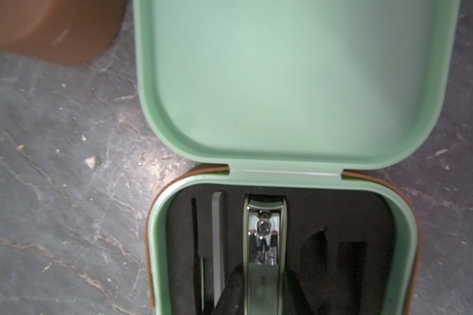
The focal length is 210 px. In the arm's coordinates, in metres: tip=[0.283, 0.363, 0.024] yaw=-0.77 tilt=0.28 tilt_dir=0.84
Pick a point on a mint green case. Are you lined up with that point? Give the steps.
Mint green case: at (292, 85)
Where the gripper would land: (265, 289)
Gap right in the picture ≈ 0.010 m
Gap up in the picture ≈ 0.082 m
Picture right, in the arm's axes = (cos(yaw), sin(yaw)) = (cos(-0.77), sin(-0.77)) = (0.718, -0.696)
Picture up, in the arm's axes = (-sin(yaw), cos(yaw)) = (0.696, 0.718)
Move = gap right × picture right + gap up × picture up = 0.010 × (0.718, -0.696) + 0.082 × (0.696, 0.718) = (0.064, 0.052) m
Goal = tip + move = (0.283, 0.363) + (0.064, 0.052) = (0.347, 0.415) m
Distance to move = √(0.064² + 0.052²) = 0.082 m
Lined up (within 0.02 m)? 0.082 ≥ 0.02, so no
